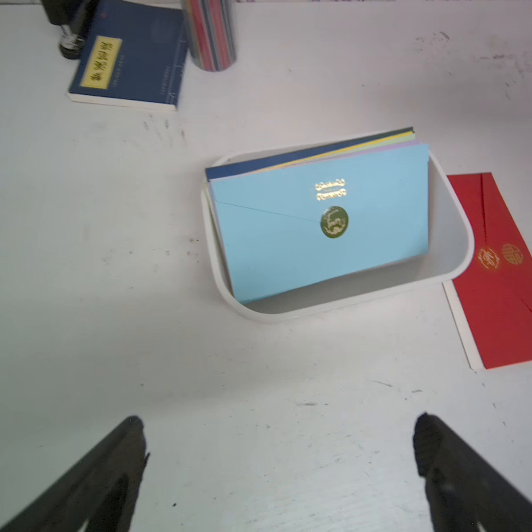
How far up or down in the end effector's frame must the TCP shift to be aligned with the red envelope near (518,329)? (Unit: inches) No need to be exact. 5 down
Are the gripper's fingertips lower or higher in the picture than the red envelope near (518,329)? lower
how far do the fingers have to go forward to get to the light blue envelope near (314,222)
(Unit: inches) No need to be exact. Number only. 8
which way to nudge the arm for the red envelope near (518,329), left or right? right
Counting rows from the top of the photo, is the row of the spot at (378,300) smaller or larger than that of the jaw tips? smaller
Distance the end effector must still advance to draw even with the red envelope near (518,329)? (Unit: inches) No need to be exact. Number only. 8
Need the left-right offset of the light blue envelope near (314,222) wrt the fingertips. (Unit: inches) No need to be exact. 1 right
